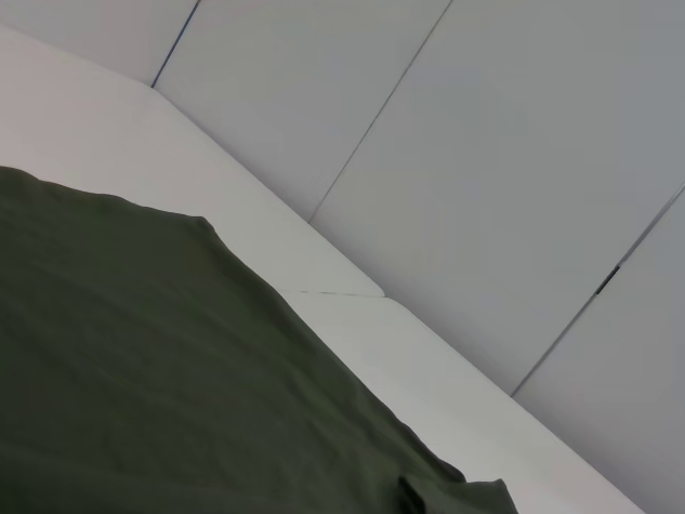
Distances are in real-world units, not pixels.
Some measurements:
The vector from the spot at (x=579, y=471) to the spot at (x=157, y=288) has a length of 19.7 inches.
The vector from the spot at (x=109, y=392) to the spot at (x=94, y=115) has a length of 21.4 inches.
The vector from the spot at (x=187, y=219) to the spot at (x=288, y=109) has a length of 16.7 inches.
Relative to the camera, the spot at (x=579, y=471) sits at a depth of 28.5 inches.
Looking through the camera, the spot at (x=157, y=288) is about 19.9 inches away.
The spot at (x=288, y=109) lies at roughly 41.1 inches from the camera.
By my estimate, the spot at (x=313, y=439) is 17.5 inches from the camera.
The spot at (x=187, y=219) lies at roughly 26.5 inches from the camera.
